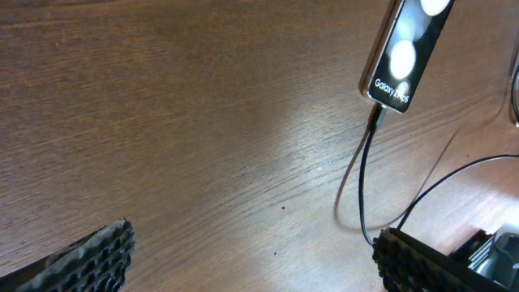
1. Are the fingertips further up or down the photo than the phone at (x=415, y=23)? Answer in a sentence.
In the photo, the fingertips appear further down.
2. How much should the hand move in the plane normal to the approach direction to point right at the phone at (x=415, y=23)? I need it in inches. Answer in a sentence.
To line the gripper up with the phone at (x=415, y=23) in its own frame, it should move 5.6 inches to the right and 2.7 inches up.
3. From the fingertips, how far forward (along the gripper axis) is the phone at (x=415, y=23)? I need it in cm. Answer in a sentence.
The axial distance from the jaws to the phone at (x=415, y=23) is 19.2 centimeters.
